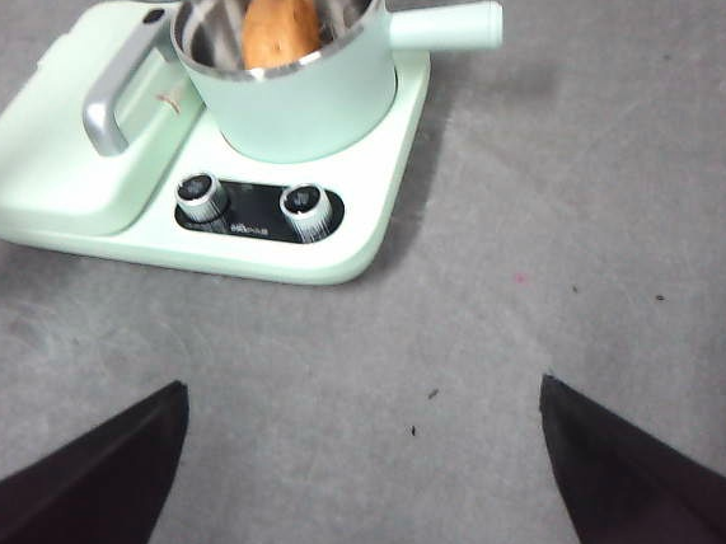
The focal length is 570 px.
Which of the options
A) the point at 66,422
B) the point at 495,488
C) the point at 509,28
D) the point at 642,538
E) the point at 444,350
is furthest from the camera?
the point at 509,28

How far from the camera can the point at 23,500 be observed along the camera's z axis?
78 millimetres

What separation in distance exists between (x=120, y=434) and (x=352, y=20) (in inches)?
15.51

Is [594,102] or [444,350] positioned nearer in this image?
[444,350]

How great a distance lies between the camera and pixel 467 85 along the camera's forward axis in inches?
20.97

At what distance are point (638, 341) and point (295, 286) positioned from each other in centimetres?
24.4

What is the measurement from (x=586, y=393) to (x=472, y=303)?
9.5cm

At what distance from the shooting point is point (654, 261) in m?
0.400

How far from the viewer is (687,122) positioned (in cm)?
46.0

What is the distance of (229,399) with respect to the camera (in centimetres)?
40.4

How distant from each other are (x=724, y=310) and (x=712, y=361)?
0.125 feet

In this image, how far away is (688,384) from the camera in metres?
0.351

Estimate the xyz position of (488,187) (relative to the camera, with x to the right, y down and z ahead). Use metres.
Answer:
(0.102, -0.068, 0.462)

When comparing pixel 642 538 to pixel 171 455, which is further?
pixel 171 455

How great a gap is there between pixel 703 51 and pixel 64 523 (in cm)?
58.5

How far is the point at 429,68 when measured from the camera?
0.482m

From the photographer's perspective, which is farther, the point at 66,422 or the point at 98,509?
the point at 66,422

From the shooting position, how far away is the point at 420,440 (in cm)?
36.3

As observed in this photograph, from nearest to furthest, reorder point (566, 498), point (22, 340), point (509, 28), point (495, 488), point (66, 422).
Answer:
point (566, 498) < point (495, 488) < point (66, 422) < point (22, 340) < point (509, 28)

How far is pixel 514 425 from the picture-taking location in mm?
357

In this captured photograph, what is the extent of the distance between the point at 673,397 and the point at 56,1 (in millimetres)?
862

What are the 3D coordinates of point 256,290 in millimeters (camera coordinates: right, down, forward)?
(-84, 15, 451)

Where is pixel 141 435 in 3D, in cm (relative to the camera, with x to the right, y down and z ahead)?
(-3.8, 2.8, 10.1)
